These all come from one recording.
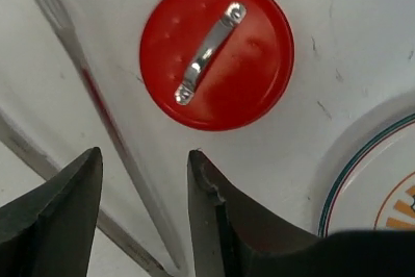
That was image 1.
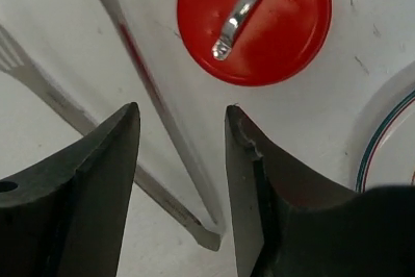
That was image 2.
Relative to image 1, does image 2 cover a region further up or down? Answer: Down.
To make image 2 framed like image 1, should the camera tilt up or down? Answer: Up.
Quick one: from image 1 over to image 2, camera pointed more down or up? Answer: Down.
